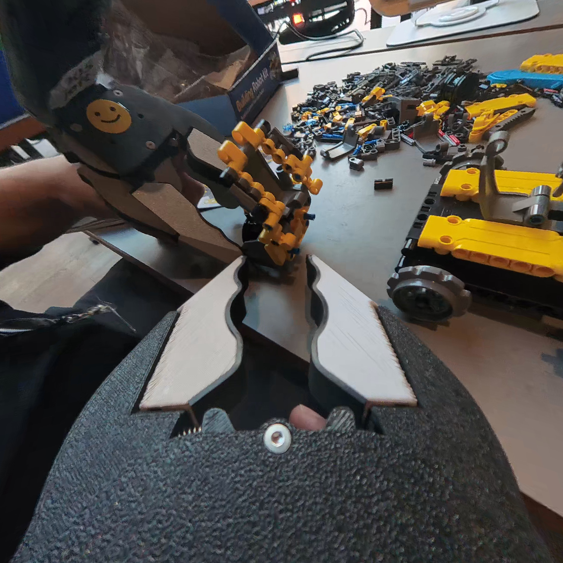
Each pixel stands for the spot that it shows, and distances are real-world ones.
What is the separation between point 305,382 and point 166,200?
155mm

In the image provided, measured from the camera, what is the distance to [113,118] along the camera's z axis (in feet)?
0.543

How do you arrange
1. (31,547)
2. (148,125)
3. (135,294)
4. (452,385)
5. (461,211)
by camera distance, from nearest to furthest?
(31,547) → (452,385) → (461,211) → (148,125) → (135,294)

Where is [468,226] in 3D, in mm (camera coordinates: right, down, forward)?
(101, -30, 133)

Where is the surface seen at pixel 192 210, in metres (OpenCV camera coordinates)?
(-0.066, -0.051, 0.177)

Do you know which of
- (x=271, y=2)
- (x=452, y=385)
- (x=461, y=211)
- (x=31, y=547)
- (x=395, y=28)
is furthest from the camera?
(x=271, y=2)

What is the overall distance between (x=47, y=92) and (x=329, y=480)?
0.216m

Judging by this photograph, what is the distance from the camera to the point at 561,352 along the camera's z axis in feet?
0.400

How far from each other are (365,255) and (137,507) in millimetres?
180

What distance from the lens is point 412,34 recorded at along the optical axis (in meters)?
0.478

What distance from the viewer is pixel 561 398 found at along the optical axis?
0.111 metres

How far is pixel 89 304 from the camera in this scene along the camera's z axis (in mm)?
335

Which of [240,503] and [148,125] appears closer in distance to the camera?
[240,503]

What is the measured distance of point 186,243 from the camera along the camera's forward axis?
175 millimetres

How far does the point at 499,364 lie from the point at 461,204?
9.5 cm

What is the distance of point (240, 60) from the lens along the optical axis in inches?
15.26

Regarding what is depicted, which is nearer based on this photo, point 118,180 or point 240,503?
point 240,503

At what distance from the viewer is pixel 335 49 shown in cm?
53.4

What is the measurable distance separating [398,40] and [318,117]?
1.051ft

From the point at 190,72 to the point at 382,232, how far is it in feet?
1.425

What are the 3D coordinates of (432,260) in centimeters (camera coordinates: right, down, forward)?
(8.7, -1.2, 14.2)

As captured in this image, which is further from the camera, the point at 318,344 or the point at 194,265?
the point at 194,265

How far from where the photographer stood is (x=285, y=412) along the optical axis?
142 mm
